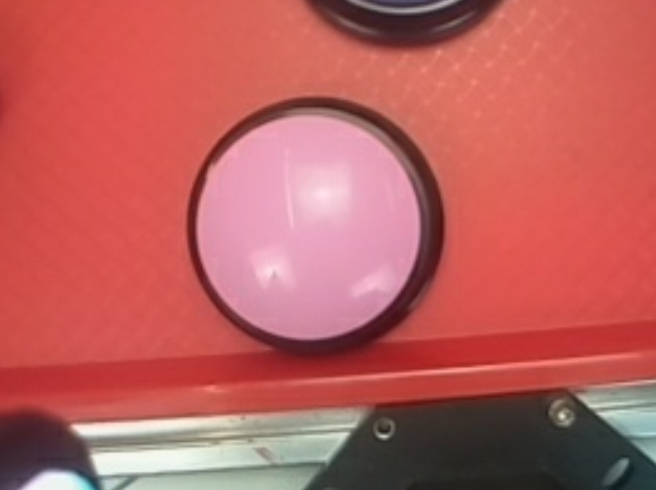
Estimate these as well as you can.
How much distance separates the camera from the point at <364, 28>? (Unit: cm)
Around 28.4 cm.
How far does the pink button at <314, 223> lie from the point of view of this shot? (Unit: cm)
Around 26.1 cm.
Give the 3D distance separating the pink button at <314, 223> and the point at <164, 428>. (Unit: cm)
Around 9.6 cm.
